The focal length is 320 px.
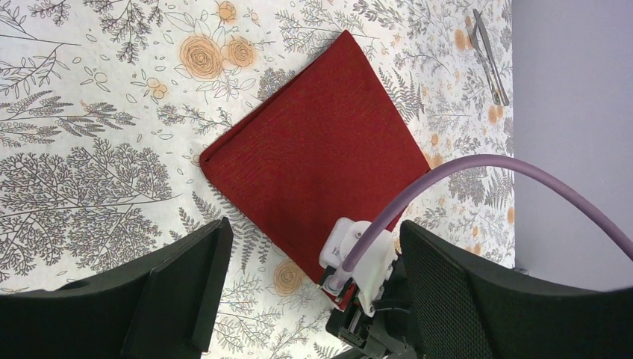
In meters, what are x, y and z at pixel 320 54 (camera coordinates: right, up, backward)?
(0.003, 0.153, -0.381)

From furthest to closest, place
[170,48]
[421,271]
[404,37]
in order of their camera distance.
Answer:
[404,37] → [170,48] → [421,271]

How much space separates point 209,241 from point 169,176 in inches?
7.14

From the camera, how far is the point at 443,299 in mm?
96

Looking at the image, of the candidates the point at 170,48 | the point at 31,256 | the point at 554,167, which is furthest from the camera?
the point at 554,167

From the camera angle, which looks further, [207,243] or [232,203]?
[232,203]

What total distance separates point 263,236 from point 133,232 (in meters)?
0.120

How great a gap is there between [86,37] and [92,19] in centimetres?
1.6

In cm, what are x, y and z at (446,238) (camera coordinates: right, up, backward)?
(22.2, -9.7, -55.6)

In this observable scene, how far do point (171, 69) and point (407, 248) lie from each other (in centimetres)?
25.1

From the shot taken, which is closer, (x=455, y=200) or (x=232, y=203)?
(x=232, y=203)

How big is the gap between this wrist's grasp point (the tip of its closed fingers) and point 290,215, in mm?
203

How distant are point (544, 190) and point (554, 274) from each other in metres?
0.202

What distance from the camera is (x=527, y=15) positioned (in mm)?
766

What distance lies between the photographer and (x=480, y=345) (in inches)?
2.93

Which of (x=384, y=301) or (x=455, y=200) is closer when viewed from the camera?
(x=384, y=301)

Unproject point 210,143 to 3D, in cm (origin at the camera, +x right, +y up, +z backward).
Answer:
(-10.0, 3.7, -29.7)

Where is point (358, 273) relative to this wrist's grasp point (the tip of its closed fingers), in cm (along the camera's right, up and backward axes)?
(3.2, -4.8, -8.7)

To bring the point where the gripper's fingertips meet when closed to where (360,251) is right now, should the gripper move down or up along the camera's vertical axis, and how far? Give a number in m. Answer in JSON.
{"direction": "down", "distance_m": 0.029}

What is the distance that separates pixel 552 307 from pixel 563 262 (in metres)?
0.890

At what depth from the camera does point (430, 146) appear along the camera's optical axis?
1.731 ft

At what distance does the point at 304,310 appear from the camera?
0.366m

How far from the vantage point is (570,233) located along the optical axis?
0.727 metres

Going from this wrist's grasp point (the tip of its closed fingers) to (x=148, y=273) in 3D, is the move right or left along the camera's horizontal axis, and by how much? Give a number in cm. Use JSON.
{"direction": "left", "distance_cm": 4.1}

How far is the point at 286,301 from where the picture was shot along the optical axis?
350 millimetres

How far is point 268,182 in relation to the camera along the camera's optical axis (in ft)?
1.092

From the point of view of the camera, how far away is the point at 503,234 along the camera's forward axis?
2.324 feet
